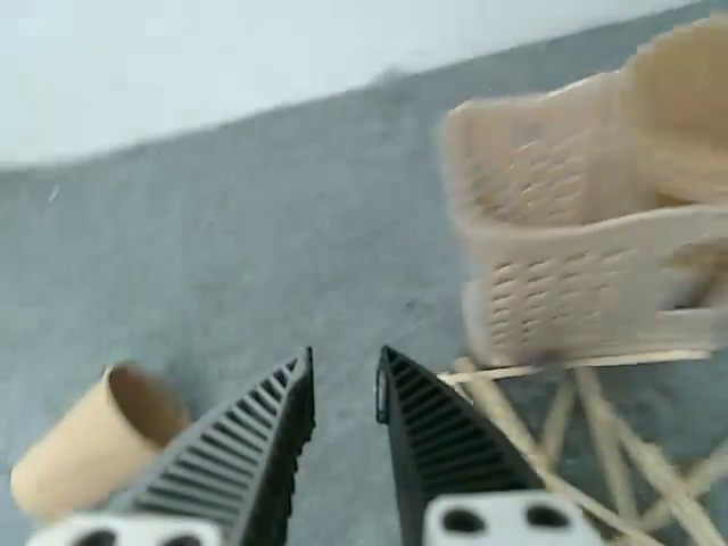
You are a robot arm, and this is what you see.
distant one of the surface at column 18, row 321, the surface at column 39, row 474: the surface at column 18, row 321
the surface at column 449, row 44 depth value: 45.6cm
the surface at column 258, row 316 depth value: 38.4cm
